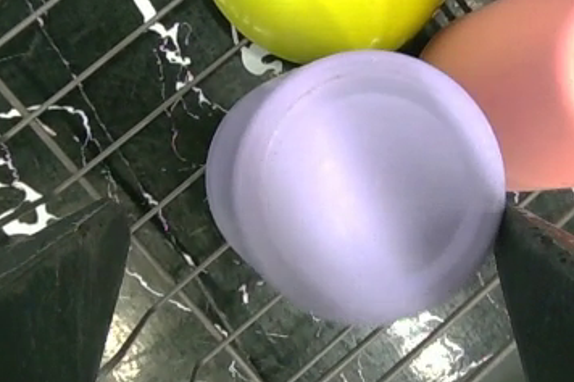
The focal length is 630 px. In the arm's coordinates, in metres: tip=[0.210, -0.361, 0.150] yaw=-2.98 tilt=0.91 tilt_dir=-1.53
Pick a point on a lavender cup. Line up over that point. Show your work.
Lavender cup: pixel (357, 179)
Where the gripper would land: (313, 222)
Gap right in the image ≈ 0.007 m
Gap up in the image ≈ 0.010 m
Image right, in the arm's axes = (cos(yaw), sin(yaw)) = (cos(-2.98), sin(-2.98)) = (-0.987, -0.161)
Image up, in the arm's axes = (-sin(yaw), cos(yaw)) = (0.161, -0.987)
Move = gap right × image right + gap up × image up = 0.007 × (-0.987, -0.161) + 0.010 × (0.161, -0.987) = (-0.005, -0.011) m
Target = tip + move = (0.210, -0.361) + (-0.005, -0.011) = (0.205, -0.372) m
Distance to move = √((-0.005)² + (-0.011)²) = 0.012 m
Lined up before moving (within 0.02 m)? 0.012 < 0.02, so yes
